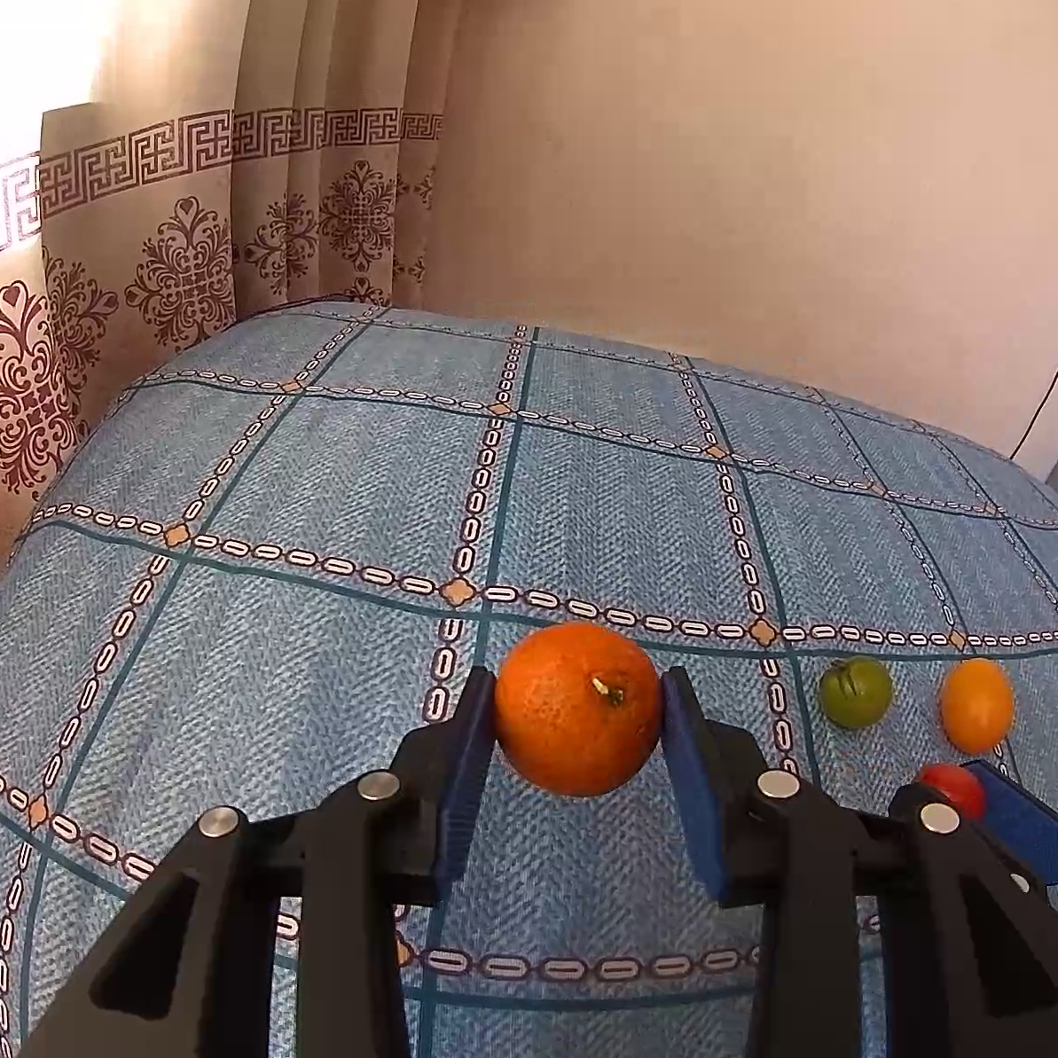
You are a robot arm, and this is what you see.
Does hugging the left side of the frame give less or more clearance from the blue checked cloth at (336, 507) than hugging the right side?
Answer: less
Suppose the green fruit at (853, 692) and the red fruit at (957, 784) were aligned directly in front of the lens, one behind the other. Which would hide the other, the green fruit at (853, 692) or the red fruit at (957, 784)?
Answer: the red fruit
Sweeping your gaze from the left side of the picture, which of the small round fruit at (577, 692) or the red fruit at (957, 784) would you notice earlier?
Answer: the small round fruit
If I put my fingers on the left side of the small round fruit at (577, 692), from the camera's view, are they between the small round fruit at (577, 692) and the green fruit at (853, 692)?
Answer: no
